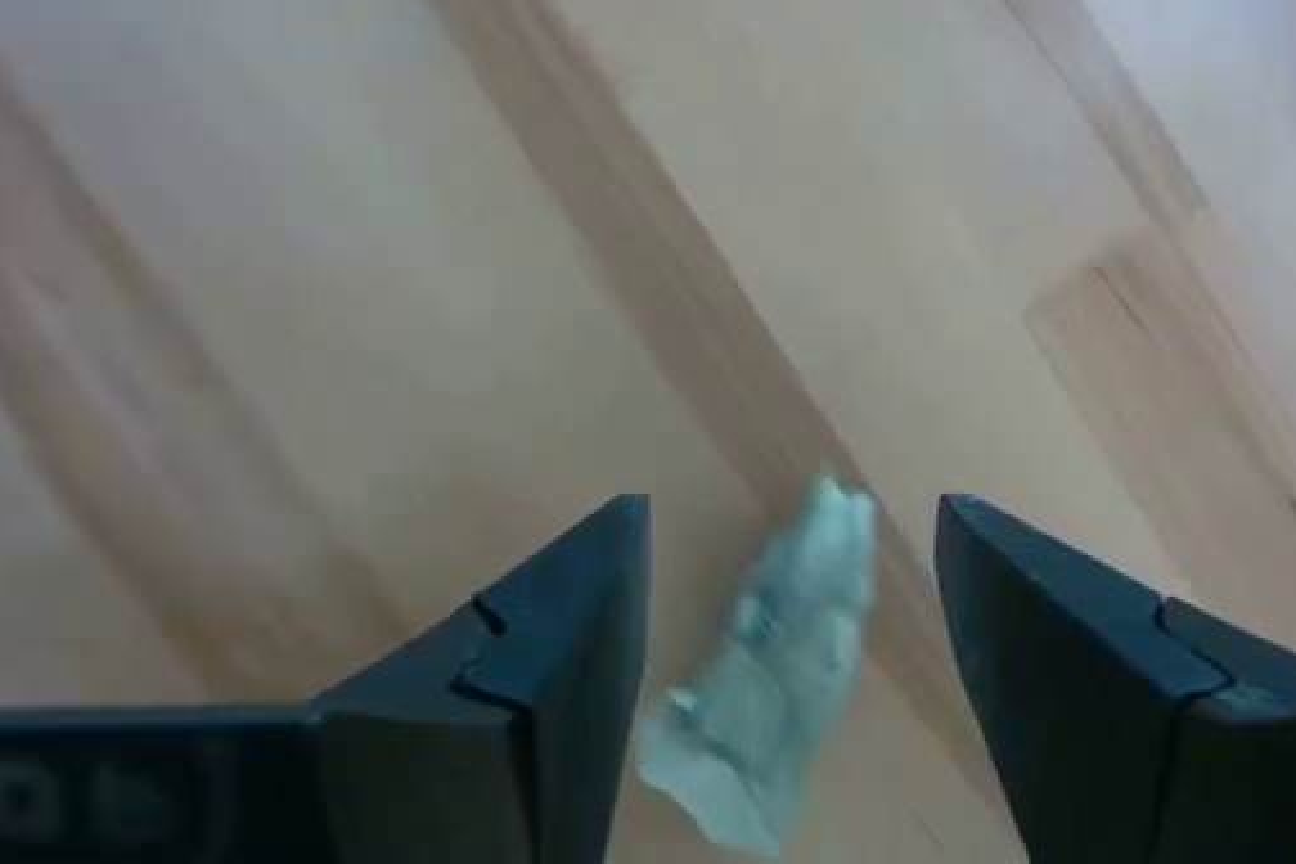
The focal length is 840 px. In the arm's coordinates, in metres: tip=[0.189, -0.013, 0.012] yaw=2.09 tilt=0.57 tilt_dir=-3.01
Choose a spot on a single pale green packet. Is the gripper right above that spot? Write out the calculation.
Single pale green packet: at (770, 667)
Where the gripper would land: (757, 541)
Error right in the image: about 0.001 m
Error up in the image: about -0.019 m
Image right, in the arm's axes = (cos(yaw), sin(yaw)) = (cos(2.09), sin(2.09)) = (-0.496, 0.868)
Image up, in the arm's axes = (-sin(yaw), cos(yaw)) = (-0.868, -0.496)
Move = error right * image right + error up * image up = 0.001 * (-0.496, 0.868) + (-0.019) * (-0.868, -0.496) = (0.016, 0.010) m
Goal = tip + move = (0.189, -0.013) + (0.016, 0.010) = (0.205, -0.003) m
Distance to move = sqrt(0.016^2 + 0.010^2) = 0.019 m
Lined up (within 0.02 m)? 0.019 < 0.02, so yes
